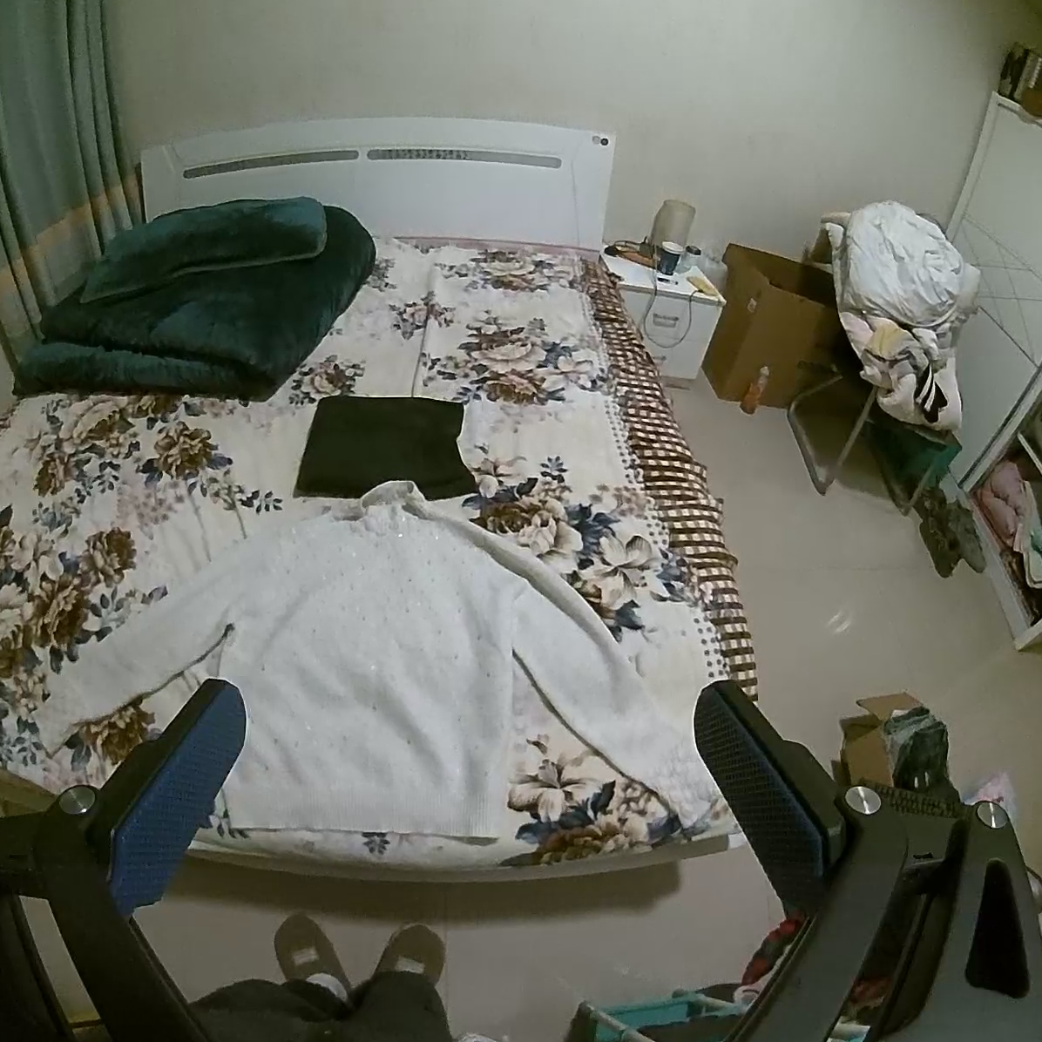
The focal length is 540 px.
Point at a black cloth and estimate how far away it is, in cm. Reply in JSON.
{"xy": [365, 443], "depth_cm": 97.5}
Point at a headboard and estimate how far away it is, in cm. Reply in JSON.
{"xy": [476, 179], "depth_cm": 159.6}
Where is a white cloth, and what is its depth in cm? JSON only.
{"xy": [375, 631], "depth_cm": 77.2}
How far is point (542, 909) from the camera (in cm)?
88.9
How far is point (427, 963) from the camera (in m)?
0.794
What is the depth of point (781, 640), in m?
1.353
